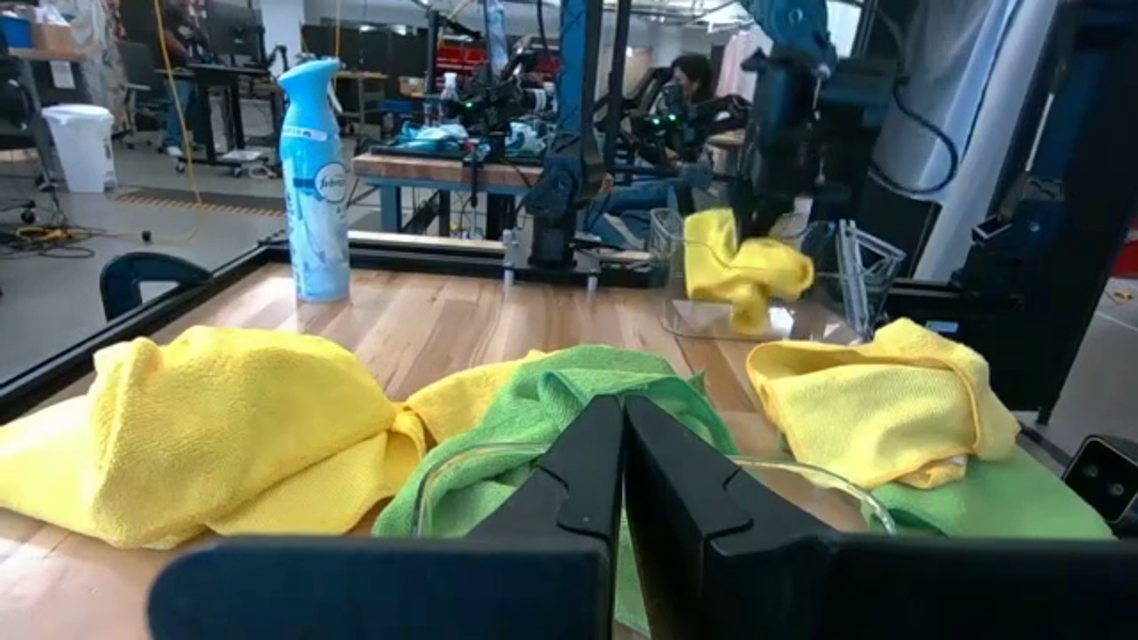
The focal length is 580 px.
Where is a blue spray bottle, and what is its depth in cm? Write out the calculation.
Pixel: (310, 132)
Edges: (306, 63), (321, 301)
Apparent size = √((321 - 306)² + (301 - 63)²) = 238 px
Real size ≈ 23.9 cm
Depth = focal length · real size / apparent size = 580 · 23.9 / 238 = 58.2 cm
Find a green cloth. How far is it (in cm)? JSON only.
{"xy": [555, 383], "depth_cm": 35.4}
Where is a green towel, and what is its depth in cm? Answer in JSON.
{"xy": [1009, 500], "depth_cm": 35.8}
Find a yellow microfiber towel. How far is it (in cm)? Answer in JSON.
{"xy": [235, 432], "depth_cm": 30.2}
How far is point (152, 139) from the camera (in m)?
4.732
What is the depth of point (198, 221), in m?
3.760
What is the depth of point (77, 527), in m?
0.299
